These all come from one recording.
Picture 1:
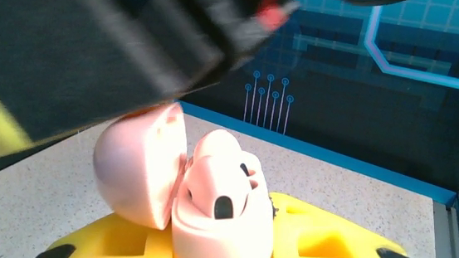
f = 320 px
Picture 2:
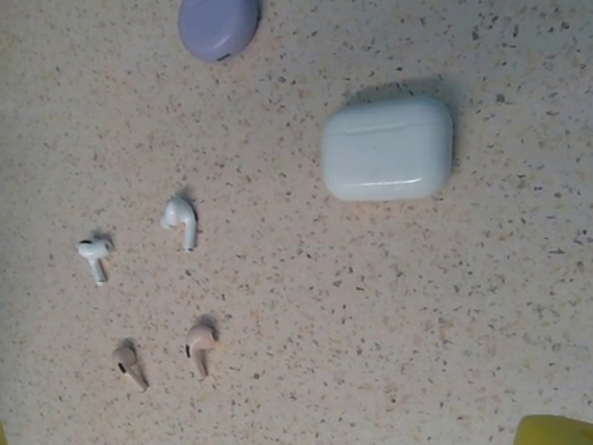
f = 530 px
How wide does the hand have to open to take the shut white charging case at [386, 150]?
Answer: 0.058 m
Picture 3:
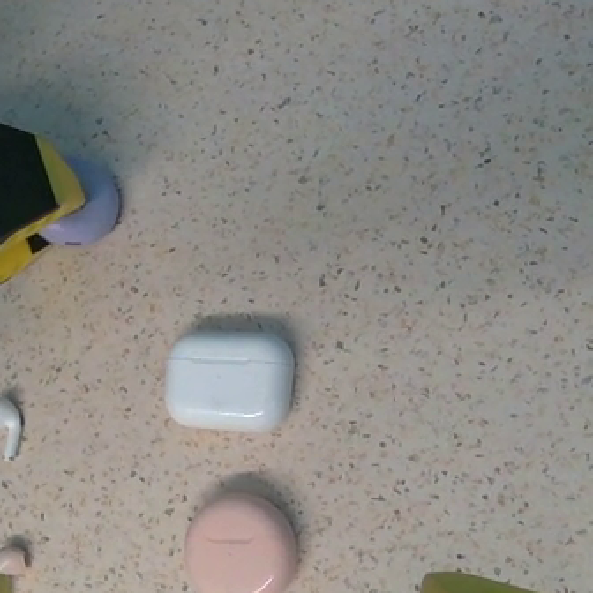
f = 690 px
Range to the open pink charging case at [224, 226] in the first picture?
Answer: 0.058 m
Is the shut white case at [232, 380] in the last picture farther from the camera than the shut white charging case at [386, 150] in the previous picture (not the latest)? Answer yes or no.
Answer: Yes
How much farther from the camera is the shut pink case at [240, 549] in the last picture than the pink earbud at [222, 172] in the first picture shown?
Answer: 0.225 m
